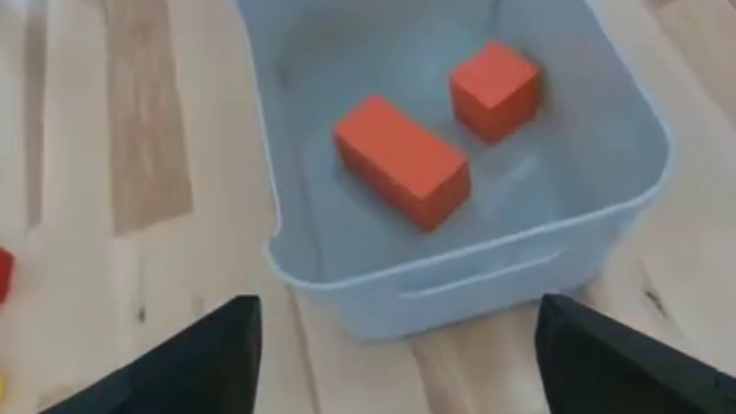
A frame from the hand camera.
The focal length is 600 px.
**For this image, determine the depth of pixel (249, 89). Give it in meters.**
0.346

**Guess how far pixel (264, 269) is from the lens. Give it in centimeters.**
28.6

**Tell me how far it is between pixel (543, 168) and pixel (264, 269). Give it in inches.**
5.6

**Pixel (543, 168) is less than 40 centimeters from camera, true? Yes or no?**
yes

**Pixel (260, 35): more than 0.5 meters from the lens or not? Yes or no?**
no

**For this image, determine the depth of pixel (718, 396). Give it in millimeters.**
68

